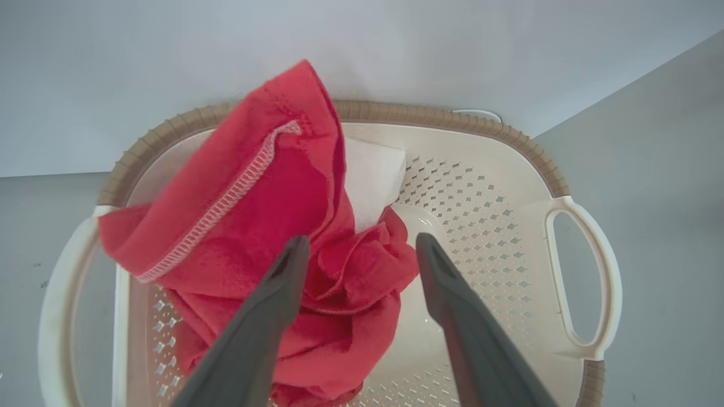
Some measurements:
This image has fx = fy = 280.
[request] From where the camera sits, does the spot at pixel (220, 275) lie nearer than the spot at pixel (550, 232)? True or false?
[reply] true
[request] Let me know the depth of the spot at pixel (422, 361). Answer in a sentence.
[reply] It's roughly 11.1 inches from the lens.
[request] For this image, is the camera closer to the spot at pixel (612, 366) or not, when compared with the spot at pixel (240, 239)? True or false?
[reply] false
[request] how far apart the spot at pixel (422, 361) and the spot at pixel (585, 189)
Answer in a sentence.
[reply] I get 14.8 inches.
